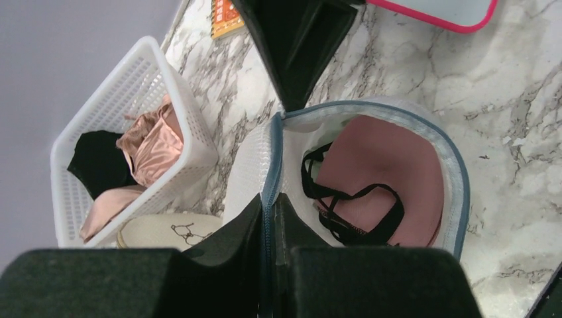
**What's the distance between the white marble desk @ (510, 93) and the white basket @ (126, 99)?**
It's about 0.594 m.

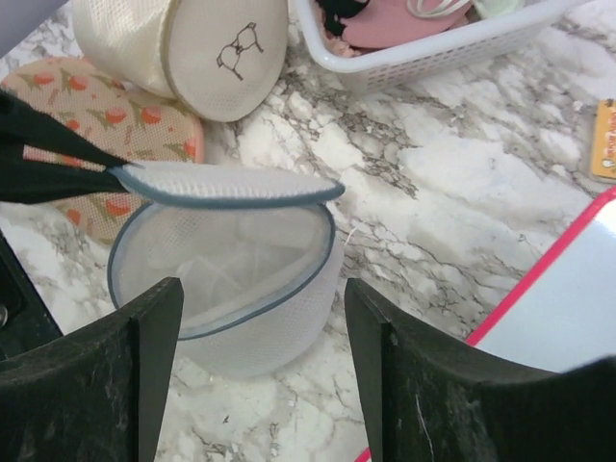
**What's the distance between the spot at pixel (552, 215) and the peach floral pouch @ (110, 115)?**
It's about 0.472 m.

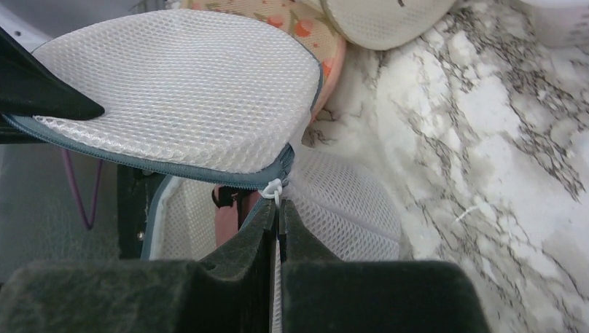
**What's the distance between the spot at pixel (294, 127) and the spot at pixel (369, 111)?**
It's about 0.197 m.

